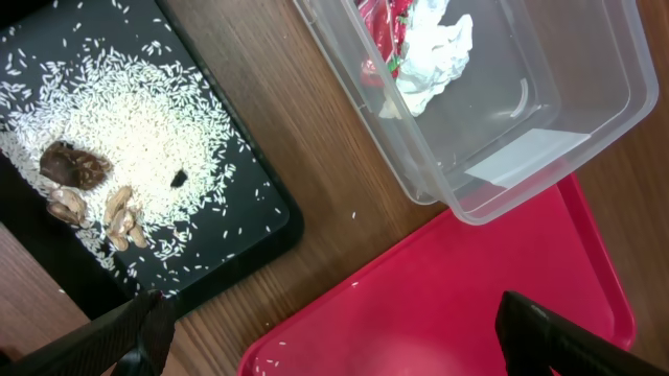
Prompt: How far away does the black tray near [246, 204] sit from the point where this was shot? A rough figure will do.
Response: It's roughly 0.31 m from the lens.

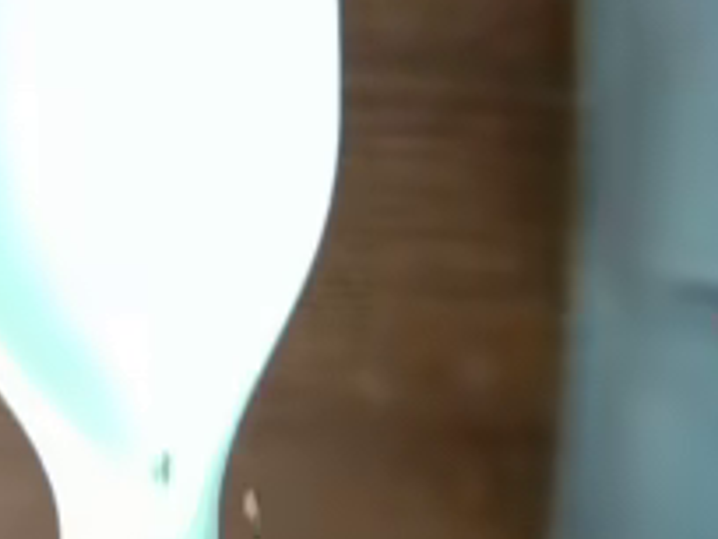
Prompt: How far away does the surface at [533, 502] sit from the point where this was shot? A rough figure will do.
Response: It's roughly 0.20 m from the lens.

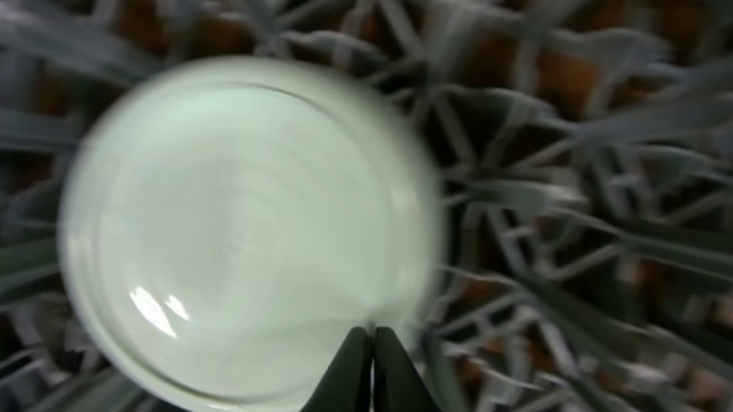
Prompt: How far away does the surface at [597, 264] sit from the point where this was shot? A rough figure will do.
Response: It's roughly 0.17 m from the lens.

